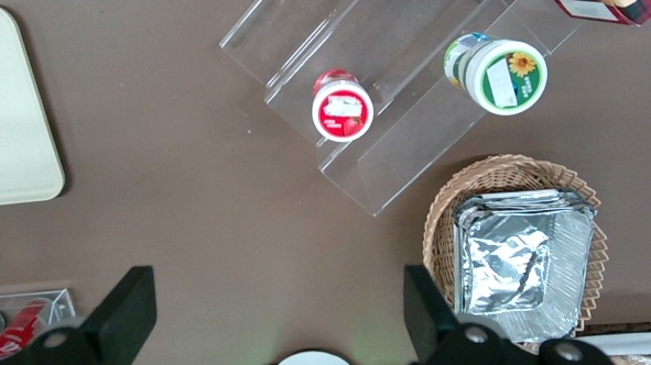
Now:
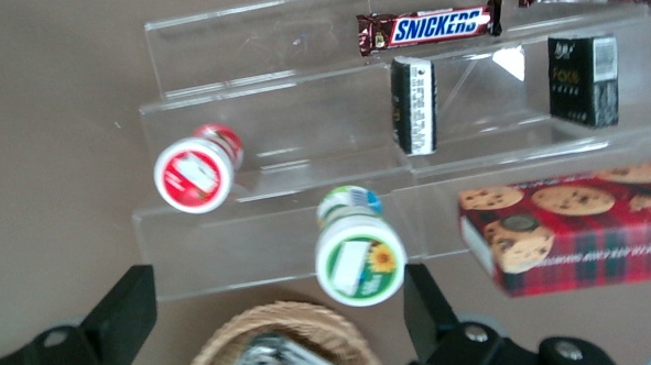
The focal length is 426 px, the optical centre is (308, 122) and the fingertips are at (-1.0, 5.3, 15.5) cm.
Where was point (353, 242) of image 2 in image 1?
[492, 66]
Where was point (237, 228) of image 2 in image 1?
[395, 130]
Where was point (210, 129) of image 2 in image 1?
[322, 78]
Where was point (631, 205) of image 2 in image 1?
out of view
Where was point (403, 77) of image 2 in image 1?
out of view
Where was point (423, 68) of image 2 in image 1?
out of view
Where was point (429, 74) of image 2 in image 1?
out of view
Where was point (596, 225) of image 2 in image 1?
out of view
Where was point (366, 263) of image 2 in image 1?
[512, 74]
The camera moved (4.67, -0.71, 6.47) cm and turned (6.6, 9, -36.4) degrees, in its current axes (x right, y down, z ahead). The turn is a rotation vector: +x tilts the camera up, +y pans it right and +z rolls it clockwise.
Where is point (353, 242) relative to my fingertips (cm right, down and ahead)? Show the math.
In image 1: (492, 66)
Lens distortion: small
Corrected for the turn = (492, 66) rotated by (-6.6, -9, 36.4) degrees = (405, 208)
Disparity in x = 405 − 353 = 52 px
Pixels from centre = 405 − 308 = 97 px
Depth = (focal length × move right − pixels from centre × move ahead) ÷ disparity = (426 × 4.67 − 97 × 6.47) ÷ 52 = (1989.42 − 627.59) ÷ 52 = 1361.83 ÷ 52 = 26.2 cm
Right of the camera = (x − centre x) × depth ÷ focal length = (353 − 308) × 26.2 ÷ 426 = 2.8 cm
Down from the camera = (y − centre y) × depth ÷ focal length = (242 − 122) × 26.2 ÷ 426 = 7.4 cm
From the fingertips = (right, down, depth) − fingertips = (2.8, 7.4, 26.2) − (-1.0, 5.3, 15.5) = (3.8, 2.1, 10.7) cm
Would closing now pinch that exact spot? no
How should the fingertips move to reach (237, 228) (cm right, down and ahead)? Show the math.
In image 1: (395, 130)
Lens distortion: small
Corrected for the turn = (395, 130) rotated by (-6.6, -9, 36.4) degrees = (295, 205)
Disparity in x = 295 − 237 = 58 px
Pixels from centre = 295 − 308 = -13 px
Depth = (focal length × move right − pixels from centre × move ahead) ÷ disparity = (426 × 4.67 − (-13) × 6.47) ÷ 58 = (1989.42 − (-84.11)) ÷ 58 = 2073.53 ÷ 58 = 35.8 cm
Right of the camera = (x − centre x) × depth ÷ focal length = (237 − 308) × 35.8 ÷ 426 = -6.0 cm
Down from the camera = (y − centre y) × depth ÷ focal length = (228 − 122) × 35.8 ÷ 426 = 8.9 cm
From the fingertips = (right, down, depth) − fingertips = (-6.0, 8.9, 35.8) − (-1.0, 5.3, 15.5) = (-5.0, 3.6, 20.3) cm
Would closing now pinch that exact spot? no
